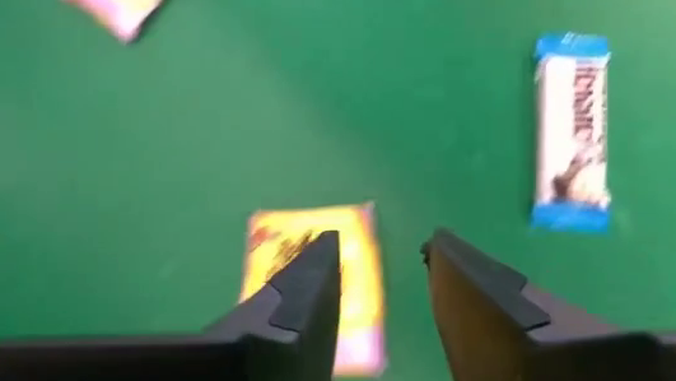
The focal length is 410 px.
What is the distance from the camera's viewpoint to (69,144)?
0.271 m

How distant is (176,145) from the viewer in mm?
251

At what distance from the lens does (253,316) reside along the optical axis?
0.204ft

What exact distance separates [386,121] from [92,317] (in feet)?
0.662

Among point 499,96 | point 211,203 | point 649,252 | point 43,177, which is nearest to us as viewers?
point 649,252

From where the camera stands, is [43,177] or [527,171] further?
[43,177]

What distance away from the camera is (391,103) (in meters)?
0.223

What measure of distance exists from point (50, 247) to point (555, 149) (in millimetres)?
294

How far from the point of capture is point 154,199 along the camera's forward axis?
0.248 metres

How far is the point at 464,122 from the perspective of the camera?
21.2 cm

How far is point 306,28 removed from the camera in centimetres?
24.5

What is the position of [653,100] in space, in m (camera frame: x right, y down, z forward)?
(0.153, -0.044, 0.192)

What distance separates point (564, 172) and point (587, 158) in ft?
0.040

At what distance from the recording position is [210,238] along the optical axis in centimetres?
23.4

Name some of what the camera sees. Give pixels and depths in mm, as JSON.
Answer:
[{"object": "yellow packet", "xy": [362, 280], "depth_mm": 206}, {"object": "white-blue bar", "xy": [572, 128], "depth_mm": 191}]

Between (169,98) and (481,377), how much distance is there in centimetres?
24.4

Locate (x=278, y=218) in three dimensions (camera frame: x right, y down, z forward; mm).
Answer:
(-32, 15, 224)

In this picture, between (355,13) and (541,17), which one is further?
(355,13)
